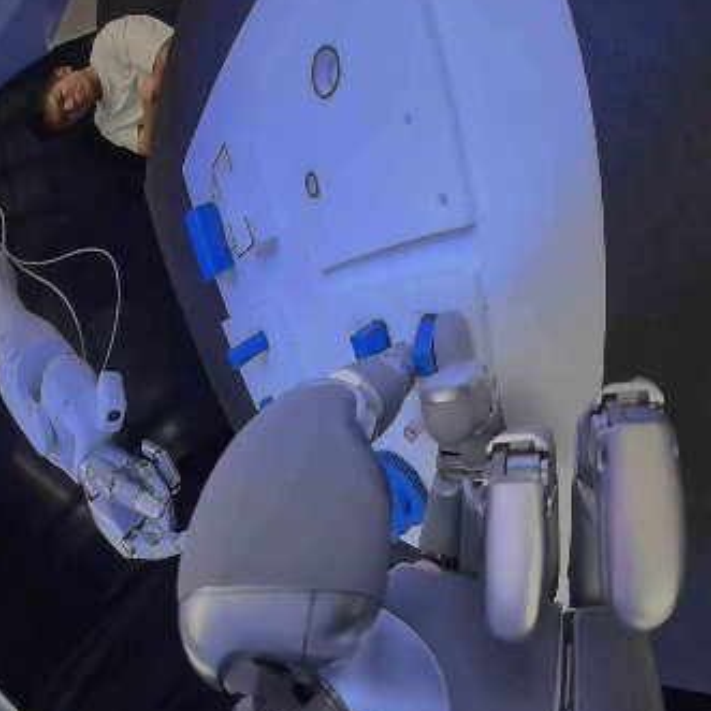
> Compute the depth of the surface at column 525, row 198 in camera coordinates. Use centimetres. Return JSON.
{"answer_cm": 9.6}
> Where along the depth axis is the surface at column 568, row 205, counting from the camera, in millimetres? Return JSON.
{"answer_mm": 85}
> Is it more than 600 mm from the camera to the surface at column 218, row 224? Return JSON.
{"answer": false}
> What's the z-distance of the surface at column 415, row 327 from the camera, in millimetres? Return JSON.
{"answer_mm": 145}
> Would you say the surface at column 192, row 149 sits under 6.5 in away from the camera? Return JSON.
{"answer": false}
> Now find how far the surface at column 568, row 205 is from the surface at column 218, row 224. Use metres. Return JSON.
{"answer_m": 0.295}
